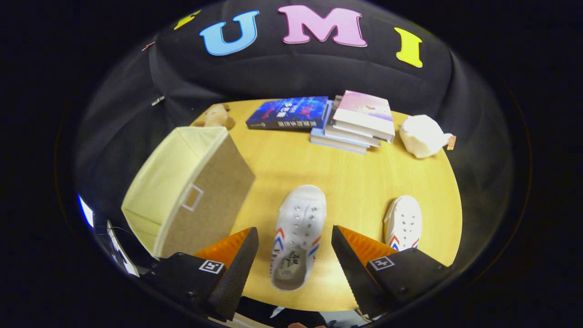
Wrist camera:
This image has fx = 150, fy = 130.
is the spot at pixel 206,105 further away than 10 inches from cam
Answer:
yes
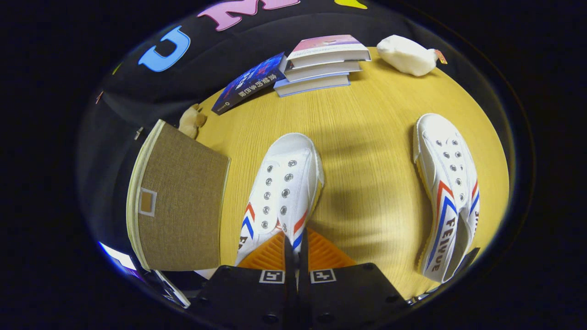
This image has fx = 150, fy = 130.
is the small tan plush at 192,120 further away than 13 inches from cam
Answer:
yes
